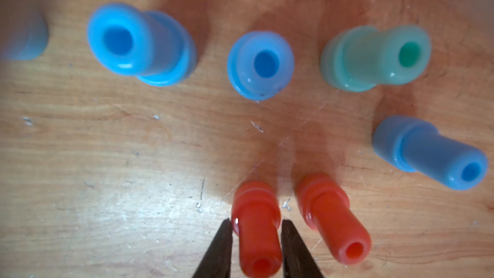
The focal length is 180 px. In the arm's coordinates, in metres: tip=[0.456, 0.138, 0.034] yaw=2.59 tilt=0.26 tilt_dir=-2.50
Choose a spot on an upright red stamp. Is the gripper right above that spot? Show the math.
Upright red stamp: at (258, 251)
Where the gripper would land: (259, 232)
Error right in the image ≈ -0.002 m
Error up in the image ≈ 0.009 m (measured in the arm's xy plane; from this camera angle, the point appears below the landing spot)
Image right, in the arm's axes = (cos(yaw), sin(yaw)) = (cos(2.59), sin(2.59)) = (-0.852, 0.524)
Image up, in the arm's axes = (-sin(yaw), cos(yaw)) = (-0.524, -0.852)
Move = error right × image right + error up × image up = -0.002 × (-0.852, 0.524) + 0.009 × (-0.524, -0.852) = (-0.003, -0.009) m
New position = tip + move = (0.456, 0.138) + (-0.003, -0.009) = (0.453, 0.129) m
Length of the move = √((-0.003)² + (-0.009)²) = 0.009 m
Lined up (within 0.02 m)? 0.009 < 0.02, so yes
